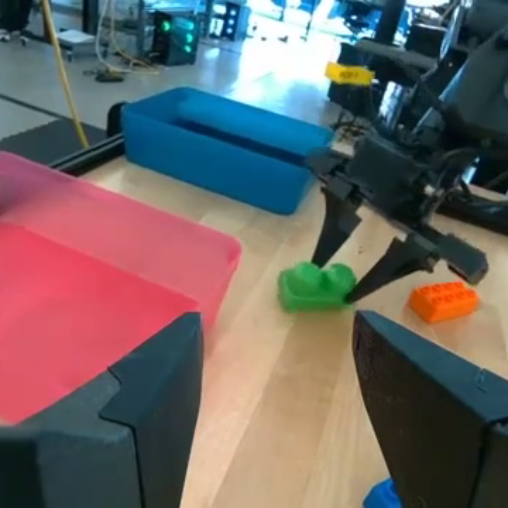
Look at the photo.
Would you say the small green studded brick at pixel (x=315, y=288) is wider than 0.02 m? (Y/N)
Y.
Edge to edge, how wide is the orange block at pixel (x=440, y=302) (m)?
0.034 m.
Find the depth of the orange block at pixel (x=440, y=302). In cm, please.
42.7 cm.
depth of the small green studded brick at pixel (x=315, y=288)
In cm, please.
40.3 cm.
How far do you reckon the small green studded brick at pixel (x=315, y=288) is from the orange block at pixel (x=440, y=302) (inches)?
4.9 in.
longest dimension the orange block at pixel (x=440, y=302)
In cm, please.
6.8 cm.
